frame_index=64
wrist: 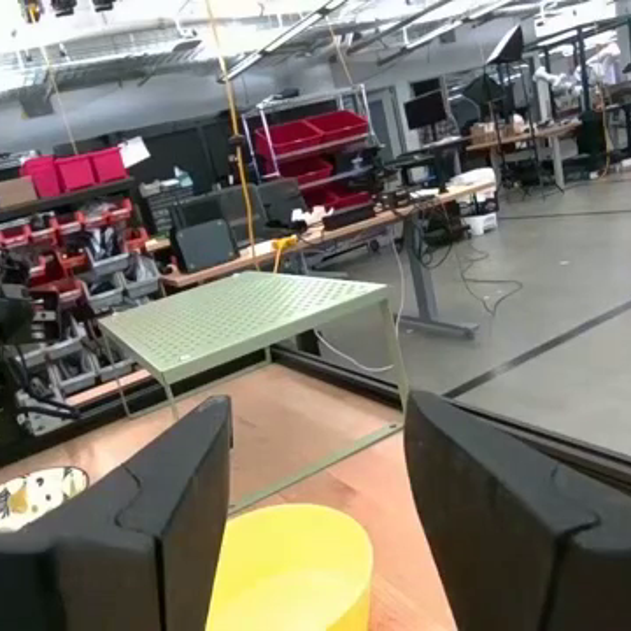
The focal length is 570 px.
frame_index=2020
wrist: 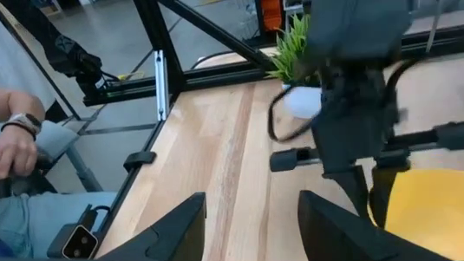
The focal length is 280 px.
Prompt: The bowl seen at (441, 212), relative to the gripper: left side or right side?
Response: Right.

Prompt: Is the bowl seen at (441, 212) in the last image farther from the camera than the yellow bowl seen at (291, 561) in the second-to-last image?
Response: No.

